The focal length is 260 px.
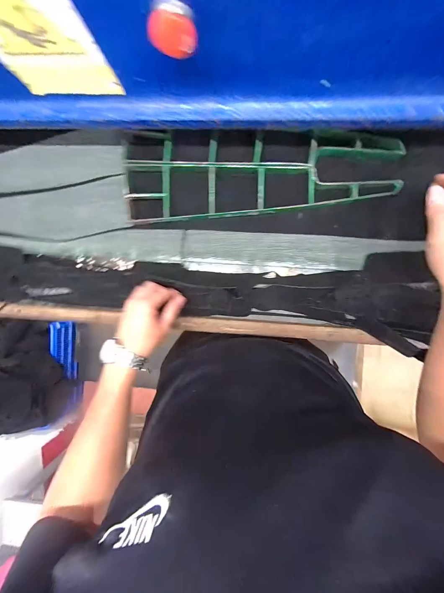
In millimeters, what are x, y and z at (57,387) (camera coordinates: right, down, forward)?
(-904, 501, 1406)

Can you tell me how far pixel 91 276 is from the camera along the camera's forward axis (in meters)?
0.558

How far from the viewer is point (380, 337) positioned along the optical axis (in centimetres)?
48.7

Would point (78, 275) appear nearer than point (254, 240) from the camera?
No

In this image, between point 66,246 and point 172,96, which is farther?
point 66,246

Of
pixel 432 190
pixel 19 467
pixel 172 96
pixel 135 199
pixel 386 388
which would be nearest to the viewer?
pixel 432 190

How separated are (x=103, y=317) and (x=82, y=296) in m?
0.082

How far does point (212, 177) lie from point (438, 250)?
1.164 feet

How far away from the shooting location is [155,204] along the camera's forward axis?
49.7 centimetres

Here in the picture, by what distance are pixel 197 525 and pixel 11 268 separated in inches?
24.48

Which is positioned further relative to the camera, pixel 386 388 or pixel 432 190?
pixel 386 388

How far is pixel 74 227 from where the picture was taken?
518mm

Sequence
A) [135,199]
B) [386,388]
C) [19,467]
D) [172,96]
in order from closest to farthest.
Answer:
1. [172,96]
2. [135,199]
3. [19,467]
4. [386,388]

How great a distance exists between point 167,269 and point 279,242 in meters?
0.236

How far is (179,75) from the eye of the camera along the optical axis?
1.110 ft

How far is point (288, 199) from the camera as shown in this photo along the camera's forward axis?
1.479 feet

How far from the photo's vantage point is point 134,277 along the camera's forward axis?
0.540 meters

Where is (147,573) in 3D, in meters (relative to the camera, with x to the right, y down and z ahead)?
(-0.042, 0.156, 0.145)

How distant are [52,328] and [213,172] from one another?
133.8 cm

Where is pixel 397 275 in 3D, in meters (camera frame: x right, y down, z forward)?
(0.322, -0.039, 0.469)

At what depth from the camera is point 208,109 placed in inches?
14.52

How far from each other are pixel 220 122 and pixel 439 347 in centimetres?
44.5

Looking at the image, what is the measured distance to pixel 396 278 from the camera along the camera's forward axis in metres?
0.470
